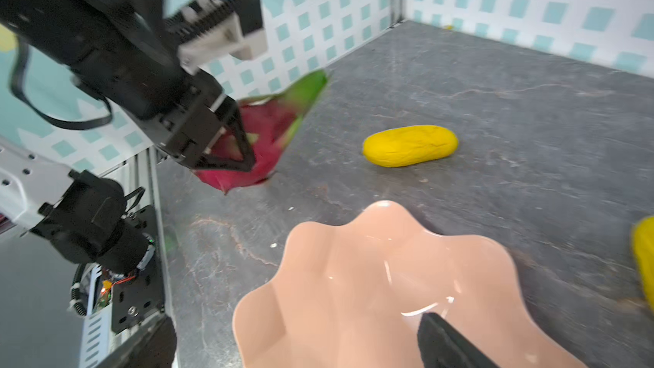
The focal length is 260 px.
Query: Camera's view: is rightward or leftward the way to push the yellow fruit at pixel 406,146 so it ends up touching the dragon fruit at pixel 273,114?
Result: leftward
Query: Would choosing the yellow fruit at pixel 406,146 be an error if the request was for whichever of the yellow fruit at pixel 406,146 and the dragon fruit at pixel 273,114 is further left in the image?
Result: yes
